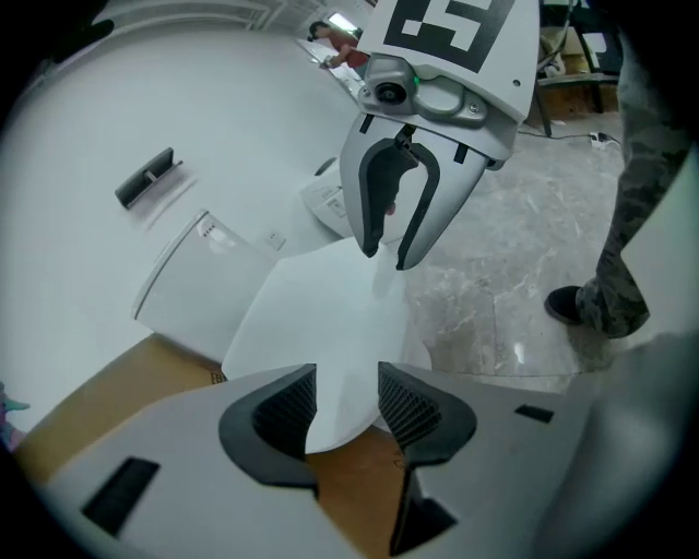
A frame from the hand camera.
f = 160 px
Question: Tell me if pixel (299, 401) is farther away than pixel (472, 195). Write 1 for yes and 0 for no.
Answer: 0

Question: What's the camera depth reading for pixel (209, 188) in cm? Tell me briefly.
Answer: About 55.7 cm.

Question: In terms of distance to the camera, which is greater: pixel (277, 229) or pixel (459, 334)? Answer in a sentence.
Answer: Pixel (277, 229) is deeper.

Question: Depth to pixel (338, 141), please. [cm] Tell me briefly.
Answer: Looks like 127.0 cm.

